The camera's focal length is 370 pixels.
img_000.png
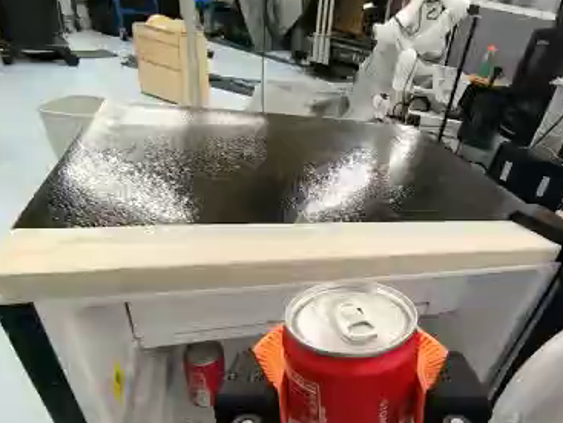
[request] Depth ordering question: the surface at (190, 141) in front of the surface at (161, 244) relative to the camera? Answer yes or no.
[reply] no
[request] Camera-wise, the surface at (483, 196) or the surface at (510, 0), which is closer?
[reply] surface at (483, 196)
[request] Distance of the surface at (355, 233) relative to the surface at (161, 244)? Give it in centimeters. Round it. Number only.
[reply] 14
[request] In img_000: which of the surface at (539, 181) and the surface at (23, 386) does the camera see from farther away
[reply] surface at (539, 181)
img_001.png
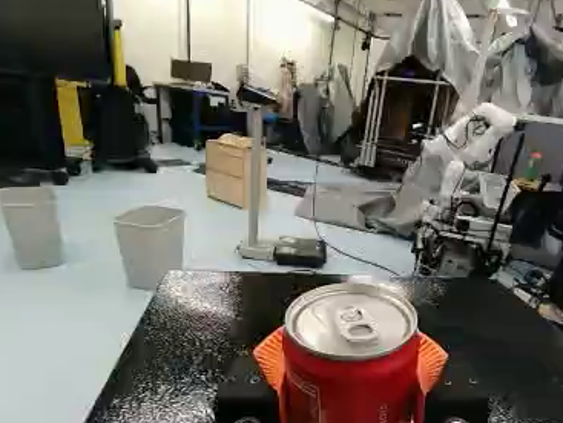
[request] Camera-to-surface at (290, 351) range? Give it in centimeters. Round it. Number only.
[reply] 14
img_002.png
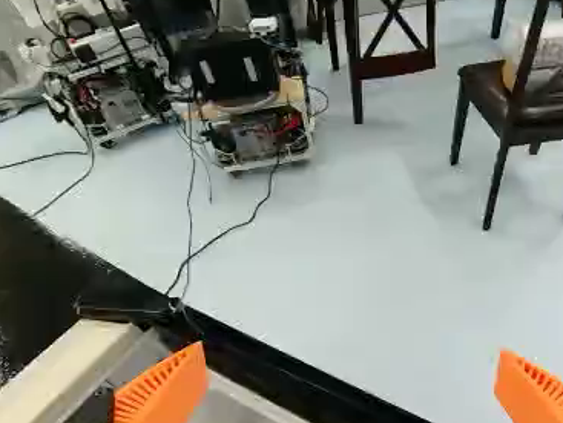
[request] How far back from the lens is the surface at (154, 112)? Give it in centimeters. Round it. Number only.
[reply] 236
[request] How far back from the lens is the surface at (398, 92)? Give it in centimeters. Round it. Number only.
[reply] 221
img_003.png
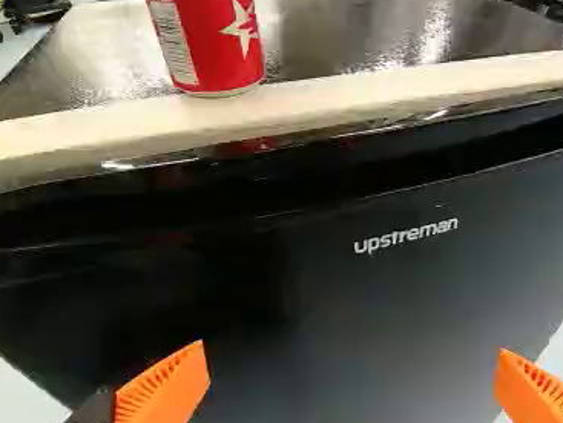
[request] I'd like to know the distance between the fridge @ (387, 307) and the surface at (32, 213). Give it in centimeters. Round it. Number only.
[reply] 22
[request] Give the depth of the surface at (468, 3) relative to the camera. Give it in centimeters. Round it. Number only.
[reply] 41
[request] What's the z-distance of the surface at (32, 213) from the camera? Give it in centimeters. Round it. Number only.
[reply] 20
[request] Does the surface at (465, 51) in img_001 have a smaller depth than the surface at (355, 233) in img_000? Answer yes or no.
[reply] no
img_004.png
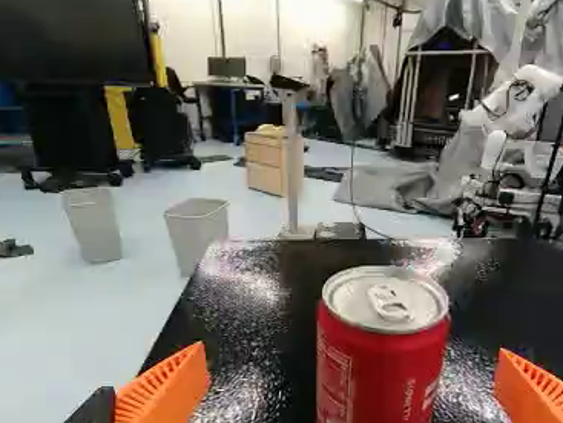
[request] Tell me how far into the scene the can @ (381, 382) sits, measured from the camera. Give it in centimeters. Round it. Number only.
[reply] 13
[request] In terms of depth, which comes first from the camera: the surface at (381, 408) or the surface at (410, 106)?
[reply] surface at (381, 408)
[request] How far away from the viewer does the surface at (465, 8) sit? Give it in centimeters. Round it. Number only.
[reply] 442
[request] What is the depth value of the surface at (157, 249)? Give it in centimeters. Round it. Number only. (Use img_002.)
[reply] 165
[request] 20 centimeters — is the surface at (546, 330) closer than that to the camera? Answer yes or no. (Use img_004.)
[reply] no
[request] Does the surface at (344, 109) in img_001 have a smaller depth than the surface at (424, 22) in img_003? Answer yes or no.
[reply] no
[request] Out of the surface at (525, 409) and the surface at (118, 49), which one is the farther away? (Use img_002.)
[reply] surface at (118, 49)
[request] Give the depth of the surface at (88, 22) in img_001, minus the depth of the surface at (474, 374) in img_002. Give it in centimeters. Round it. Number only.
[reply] 241
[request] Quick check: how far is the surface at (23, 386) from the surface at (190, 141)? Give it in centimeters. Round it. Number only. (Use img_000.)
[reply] 97
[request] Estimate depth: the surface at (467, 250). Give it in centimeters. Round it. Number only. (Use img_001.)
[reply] 212
